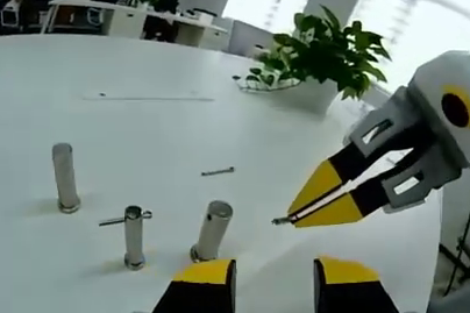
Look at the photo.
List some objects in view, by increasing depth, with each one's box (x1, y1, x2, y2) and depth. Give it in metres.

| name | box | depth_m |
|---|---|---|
| green potted plant | [234, 6, 390, 114] | 0.743 |
| white chair | [86, 8, 105, 27] | 2.827 |

